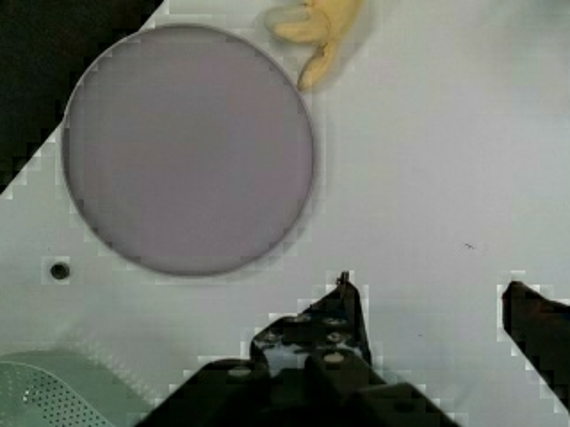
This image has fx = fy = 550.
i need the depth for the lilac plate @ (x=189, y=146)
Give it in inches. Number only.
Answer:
18.9
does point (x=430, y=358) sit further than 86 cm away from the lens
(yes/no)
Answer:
No.
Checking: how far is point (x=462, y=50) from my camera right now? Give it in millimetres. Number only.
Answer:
502
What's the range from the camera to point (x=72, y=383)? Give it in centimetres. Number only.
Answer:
48.7
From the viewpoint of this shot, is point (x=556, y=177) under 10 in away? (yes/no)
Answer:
No.
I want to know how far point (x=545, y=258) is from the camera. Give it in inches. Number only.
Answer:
19.3
